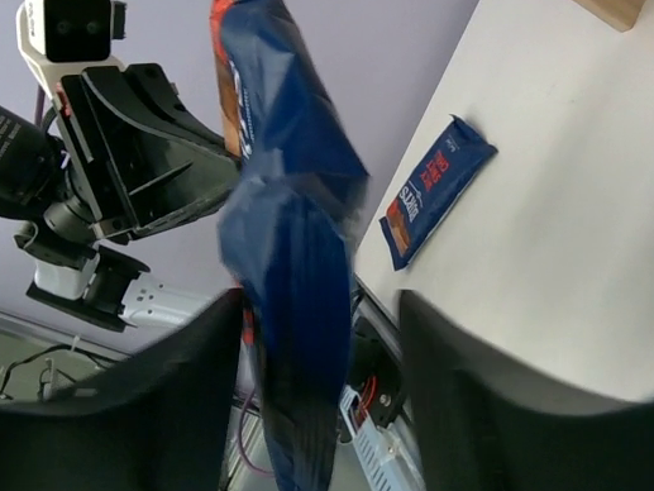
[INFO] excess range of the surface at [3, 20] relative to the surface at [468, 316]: 23.2 cm.
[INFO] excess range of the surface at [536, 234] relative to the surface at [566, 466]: 40.4 cm.
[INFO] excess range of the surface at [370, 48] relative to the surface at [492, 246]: 33.4 cm.
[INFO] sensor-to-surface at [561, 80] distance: 51.2 cm.
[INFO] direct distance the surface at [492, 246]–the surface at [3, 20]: 77.5 cm.
